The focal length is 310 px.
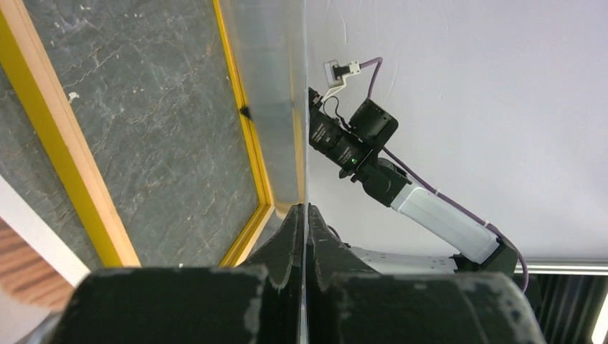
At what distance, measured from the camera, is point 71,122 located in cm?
22.0

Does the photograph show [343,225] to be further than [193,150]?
Yes

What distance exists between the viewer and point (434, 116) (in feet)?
2.41

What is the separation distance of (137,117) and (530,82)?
0.76 meters

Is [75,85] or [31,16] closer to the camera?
[31,16]

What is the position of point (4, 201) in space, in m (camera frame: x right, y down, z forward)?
(-0.181, 0.016, 0.183)

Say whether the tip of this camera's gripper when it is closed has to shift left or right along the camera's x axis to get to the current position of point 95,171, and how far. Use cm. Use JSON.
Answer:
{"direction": "left", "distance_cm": 16.3}

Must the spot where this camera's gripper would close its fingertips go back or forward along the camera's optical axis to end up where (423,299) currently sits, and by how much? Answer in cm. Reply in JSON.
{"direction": "back", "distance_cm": 11.7}

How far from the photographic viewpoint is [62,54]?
0.23 m

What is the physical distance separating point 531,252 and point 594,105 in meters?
0.41

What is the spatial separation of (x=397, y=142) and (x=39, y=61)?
702 mm

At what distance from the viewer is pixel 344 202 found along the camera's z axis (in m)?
0.89

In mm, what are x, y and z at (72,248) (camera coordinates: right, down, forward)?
(-176, 56, 228)

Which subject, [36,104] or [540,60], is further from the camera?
[540,60]

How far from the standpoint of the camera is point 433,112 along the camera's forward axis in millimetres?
730

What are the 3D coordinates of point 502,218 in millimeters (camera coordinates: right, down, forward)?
(515, 119, 819)

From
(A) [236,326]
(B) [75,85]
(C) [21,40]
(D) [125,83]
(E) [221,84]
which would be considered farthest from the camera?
(E) [221,84]

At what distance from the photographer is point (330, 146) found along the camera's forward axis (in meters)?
0.51

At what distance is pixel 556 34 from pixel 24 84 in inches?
32.70

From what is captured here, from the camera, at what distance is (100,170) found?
25.8 cm

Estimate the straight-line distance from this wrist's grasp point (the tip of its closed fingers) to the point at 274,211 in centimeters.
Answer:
49.7

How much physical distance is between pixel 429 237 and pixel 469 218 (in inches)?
16.01

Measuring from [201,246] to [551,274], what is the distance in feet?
3.35

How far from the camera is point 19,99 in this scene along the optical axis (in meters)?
0.20

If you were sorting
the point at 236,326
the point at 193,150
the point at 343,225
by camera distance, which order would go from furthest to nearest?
the point at 343,225 → the point at 193,150 → the point at 236,326

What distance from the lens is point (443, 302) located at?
32 mm

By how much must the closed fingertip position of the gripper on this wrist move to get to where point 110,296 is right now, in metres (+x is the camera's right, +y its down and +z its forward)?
(-0.019, -0.005, -0.117)
